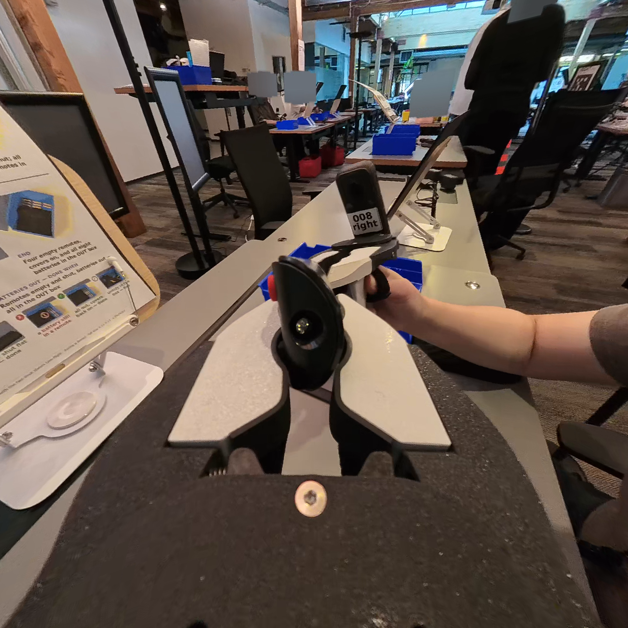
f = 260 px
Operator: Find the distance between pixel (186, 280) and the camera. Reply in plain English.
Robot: In camera coordinates, pixel (186, 280) has a depth of 2.08 m.
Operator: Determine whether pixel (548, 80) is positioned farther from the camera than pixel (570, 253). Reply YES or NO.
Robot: NO
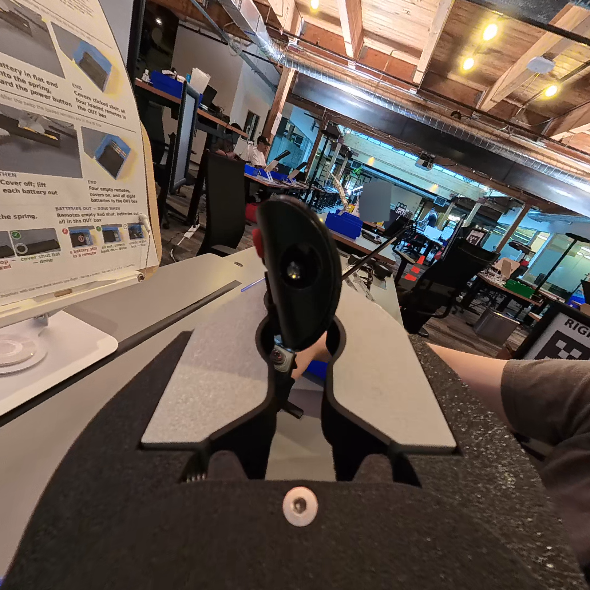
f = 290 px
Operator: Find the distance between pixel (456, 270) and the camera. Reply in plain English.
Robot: In camera coordinates, pixel (456, 270) has a depth of 2.14 m.
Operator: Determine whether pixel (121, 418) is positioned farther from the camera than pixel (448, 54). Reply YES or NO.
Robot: NO
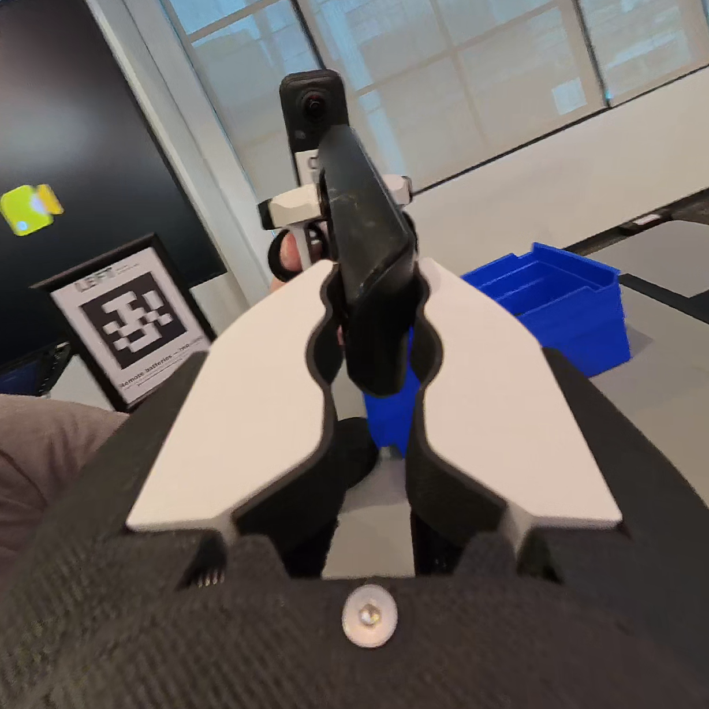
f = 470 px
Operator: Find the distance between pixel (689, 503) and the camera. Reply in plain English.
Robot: In camera coordinates, pixel (689, 503) has a depth of 0.07 m.
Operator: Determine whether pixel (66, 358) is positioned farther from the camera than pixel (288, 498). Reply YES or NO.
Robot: YES
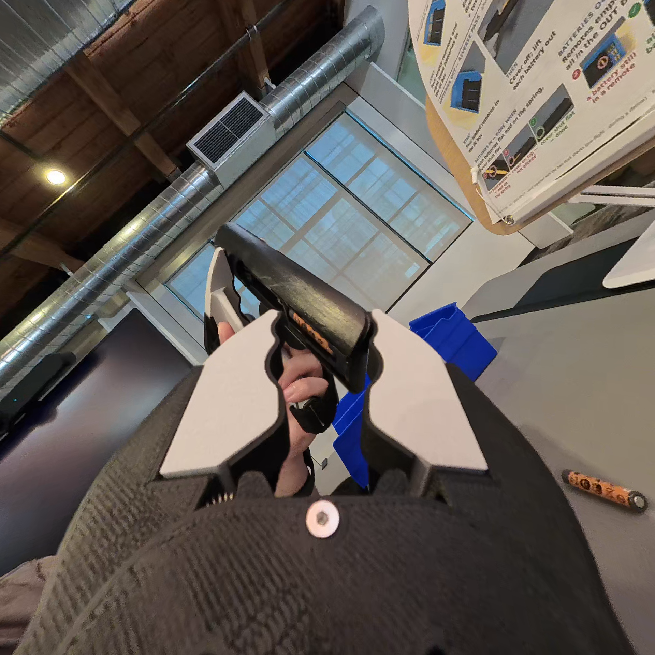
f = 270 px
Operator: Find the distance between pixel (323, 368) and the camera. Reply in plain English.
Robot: In camera coordinates, pixel (323, 368) has a depth of 0.24 m.
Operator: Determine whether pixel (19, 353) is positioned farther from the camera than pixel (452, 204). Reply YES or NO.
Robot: NO
